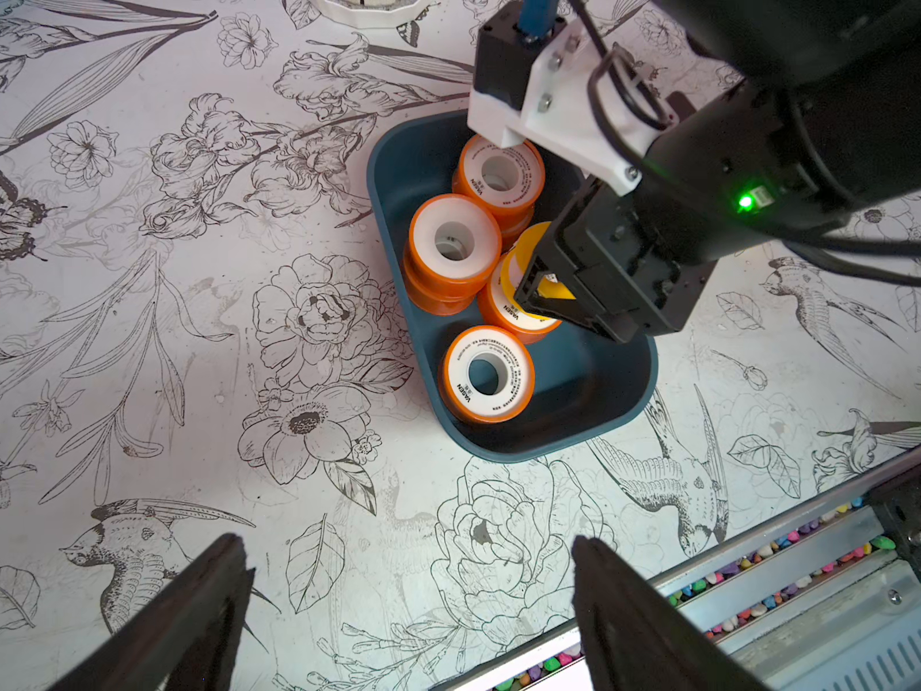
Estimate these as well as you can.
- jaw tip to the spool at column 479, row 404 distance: 197 millimetres
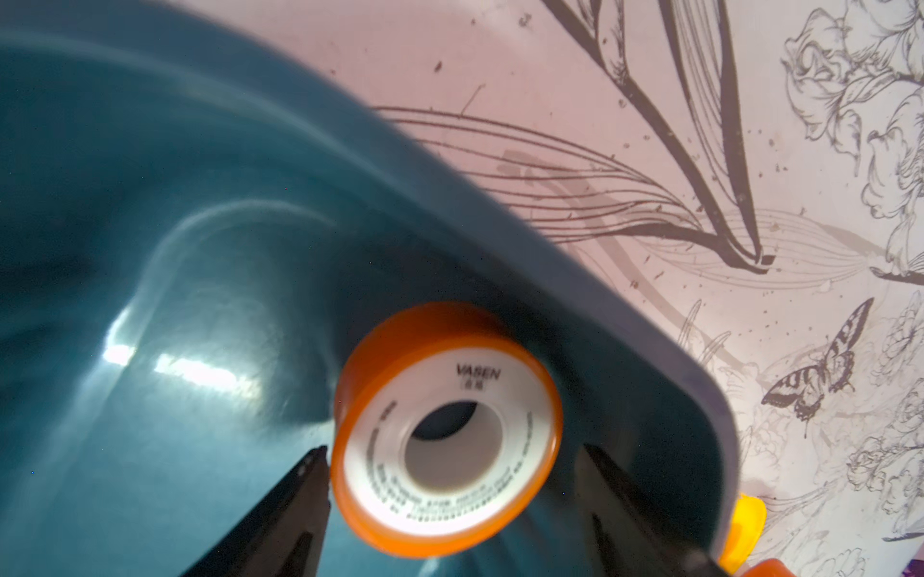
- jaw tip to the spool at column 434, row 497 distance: 11 millimetres
